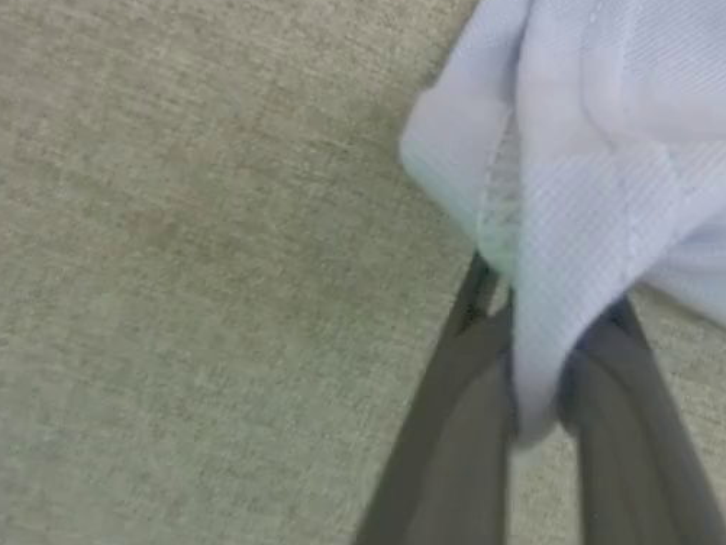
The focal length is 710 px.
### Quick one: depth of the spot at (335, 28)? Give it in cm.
~12 cm

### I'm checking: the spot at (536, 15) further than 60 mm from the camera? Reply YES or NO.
YES

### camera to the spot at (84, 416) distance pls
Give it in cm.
~13 cm

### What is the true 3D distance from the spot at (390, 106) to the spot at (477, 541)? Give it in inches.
~3 in

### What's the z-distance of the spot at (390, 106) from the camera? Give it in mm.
~119 mm

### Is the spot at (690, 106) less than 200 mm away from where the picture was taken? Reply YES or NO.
YES

